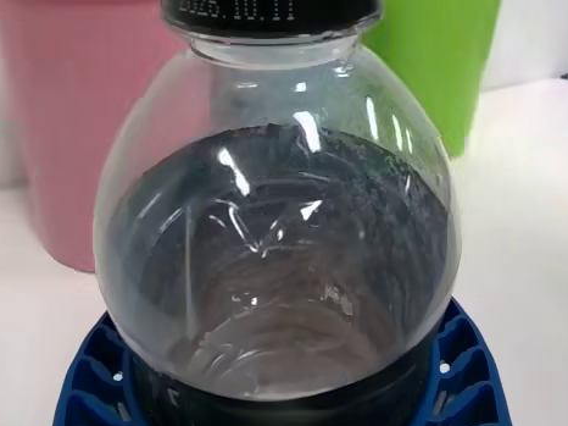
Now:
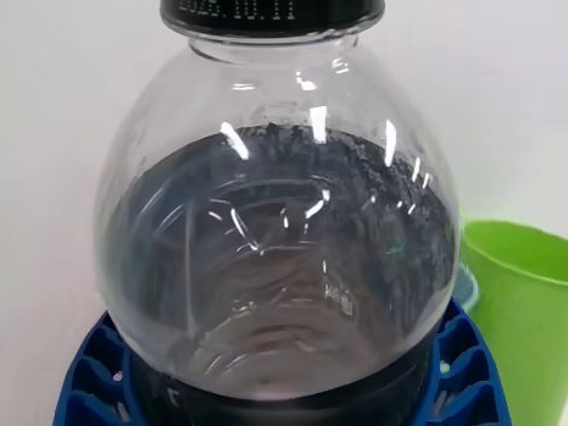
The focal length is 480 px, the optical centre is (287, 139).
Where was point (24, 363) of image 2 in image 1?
out of view
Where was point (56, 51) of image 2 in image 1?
out of view
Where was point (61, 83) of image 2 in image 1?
out of view
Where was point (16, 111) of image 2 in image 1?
out of view
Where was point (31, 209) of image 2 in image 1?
out of view
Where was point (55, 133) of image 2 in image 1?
out of view
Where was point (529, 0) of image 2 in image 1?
out of view
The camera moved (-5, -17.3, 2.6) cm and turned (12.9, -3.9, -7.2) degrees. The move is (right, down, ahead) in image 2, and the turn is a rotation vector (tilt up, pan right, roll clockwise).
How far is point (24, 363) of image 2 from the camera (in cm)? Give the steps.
Match in image 1: out of view, so can't triangulate
Estimated depth: about 43.4 cm
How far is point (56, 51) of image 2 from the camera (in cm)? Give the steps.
Match in image 1: out of view, so can't triangulate
Estimated depth: about 38.4 cm
